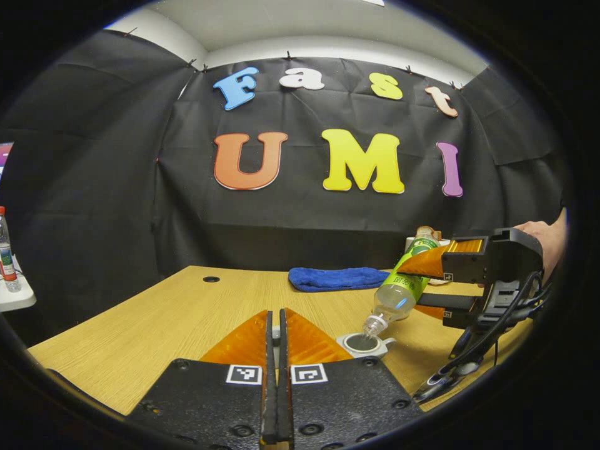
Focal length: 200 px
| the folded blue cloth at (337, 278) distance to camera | 0.583 metres |
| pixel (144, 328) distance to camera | 0.219 metres |
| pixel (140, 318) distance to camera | 0.245 metres |
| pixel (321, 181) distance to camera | 0.746 metres |
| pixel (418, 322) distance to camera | 0.317 metres |
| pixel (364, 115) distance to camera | 0.758 metres |
